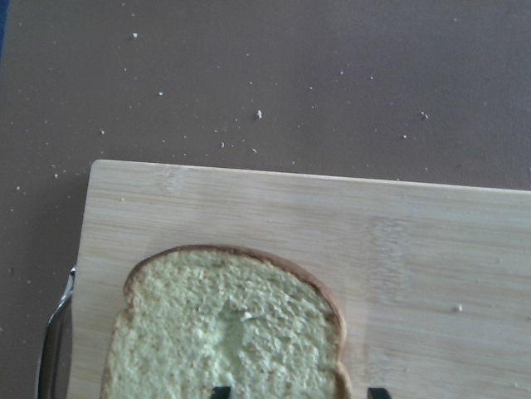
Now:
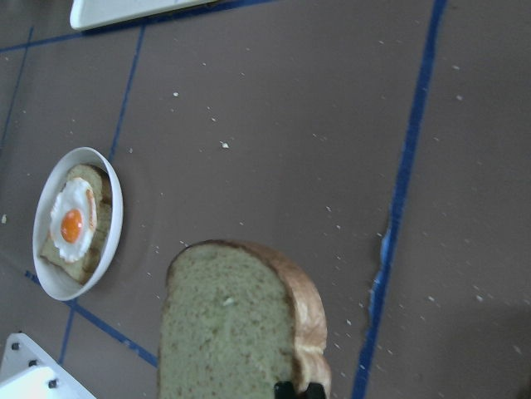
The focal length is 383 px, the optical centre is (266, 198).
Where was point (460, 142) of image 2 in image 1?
[41, 25]
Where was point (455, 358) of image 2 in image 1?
[42, 243]
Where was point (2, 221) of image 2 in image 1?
out of view
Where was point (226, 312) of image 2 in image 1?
moved
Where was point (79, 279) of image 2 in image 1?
out of view
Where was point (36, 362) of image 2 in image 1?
out of view
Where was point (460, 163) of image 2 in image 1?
[41, 46]
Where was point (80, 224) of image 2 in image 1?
out of view
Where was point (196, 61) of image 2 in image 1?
out of view
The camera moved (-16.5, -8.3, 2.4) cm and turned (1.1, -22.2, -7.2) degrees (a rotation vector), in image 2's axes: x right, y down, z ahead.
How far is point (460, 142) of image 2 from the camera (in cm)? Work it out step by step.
Match in image 1: (41, 25)
Lens distortion: small
Corrected for the turn = (41, 25) rotated by (-1.1, 22.2, 7.2) degrees = (230, 39)
Parallax in x = 230 - 460 = -230 px
Pixels from centre = 230 - 266 = -36 px
Depth = (focal length · move right - pixels from centre · move ahead) / parallax = (383 · (-16.5) - (-36) · 2.4) / (-230) = (-6319.5 - (-86.4)) / (-230) = -6233.1 / (-230) = 27.1 cm
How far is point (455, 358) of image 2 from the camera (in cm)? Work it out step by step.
Match in image 1: (42, 243)
Lens distortion: small
Corrected for the turn = (42, 243) rotated by (-1.1, 22.2, 7.2) degrees = (207, 228)
Parallax in x = 207 - 455 = -248 px
Pixels from centre = 207 - 266 = -59 px
Depth = (focal length · move right - pixels from centre · move ahead) / parallax = (383 · (-16.5) - (-59) · 2.4) / (-248) = (-6319.5 - (-141.6)) / (-248) = -6177.9 / (-248) = 24.9 cm
